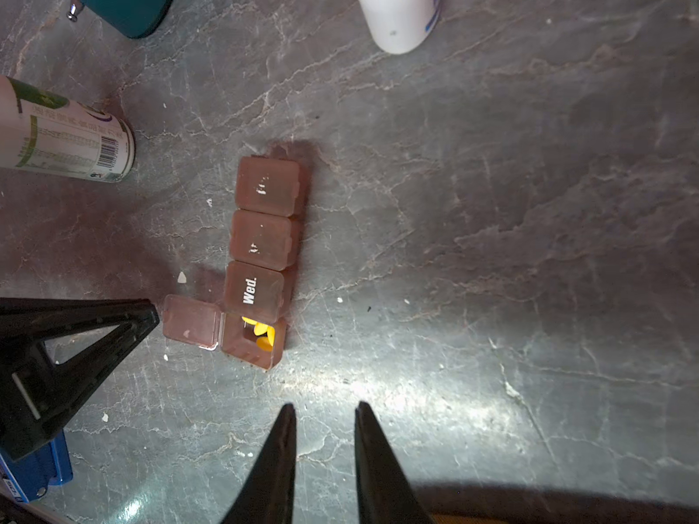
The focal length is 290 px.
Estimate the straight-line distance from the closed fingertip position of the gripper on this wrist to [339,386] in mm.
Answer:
88

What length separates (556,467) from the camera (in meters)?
0.151

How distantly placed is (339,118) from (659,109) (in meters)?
0.137

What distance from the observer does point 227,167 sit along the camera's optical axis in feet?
0.631

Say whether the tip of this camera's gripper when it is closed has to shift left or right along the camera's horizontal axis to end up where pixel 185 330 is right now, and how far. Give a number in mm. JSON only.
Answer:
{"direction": "left", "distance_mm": 94}

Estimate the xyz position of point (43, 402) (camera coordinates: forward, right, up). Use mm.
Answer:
(136, -155, -67)

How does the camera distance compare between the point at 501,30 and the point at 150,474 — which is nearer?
the point at 501,30

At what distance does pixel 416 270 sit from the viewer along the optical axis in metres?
0.162

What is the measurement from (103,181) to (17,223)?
6.40 inches

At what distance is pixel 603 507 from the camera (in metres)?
0.147

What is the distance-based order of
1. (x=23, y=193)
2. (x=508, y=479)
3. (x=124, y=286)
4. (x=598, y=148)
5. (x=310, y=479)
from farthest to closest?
(x=23, y=193)
(x=124, y=286)
(x=310, y=479)
(x=508, y=479)
(x=598, y=148)

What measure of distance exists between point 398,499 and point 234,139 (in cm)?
19.6

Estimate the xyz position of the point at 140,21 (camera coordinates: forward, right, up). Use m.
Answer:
(0.189, -0.147, 0.158)

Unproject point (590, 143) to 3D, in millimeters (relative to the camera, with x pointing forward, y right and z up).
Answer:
(137, 103, 48)

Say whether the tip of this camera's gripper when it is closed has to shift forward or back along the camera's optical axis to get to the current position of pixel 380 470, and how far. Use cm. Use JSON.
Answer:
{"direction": "back", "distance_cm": 2.4}

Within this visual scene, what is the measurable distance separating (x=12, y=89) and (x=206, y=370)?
19.9 cm

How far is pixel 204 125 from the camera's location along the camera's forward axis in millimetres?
196

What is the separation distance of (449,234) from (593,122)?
0.236 feet

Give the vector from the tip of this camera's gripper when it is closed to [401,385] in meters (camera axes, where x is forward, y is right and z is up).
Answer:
(0.074, 0.038, -0.016)

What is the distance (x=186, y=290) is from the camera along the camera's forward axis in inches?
8.31

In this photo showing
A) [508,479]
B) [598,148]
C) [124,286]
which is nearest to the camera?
[598,148]

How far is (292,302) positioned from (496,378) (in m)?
0.117

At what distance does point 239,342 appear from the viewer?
17.5 centimetres

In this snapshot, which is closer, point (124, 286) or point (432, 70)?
point (432, 70)

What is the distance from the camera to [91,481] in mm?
263

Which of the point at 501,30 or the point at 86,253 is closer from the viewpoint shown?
the point at 501,30

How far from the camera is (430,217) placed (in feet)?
0.519
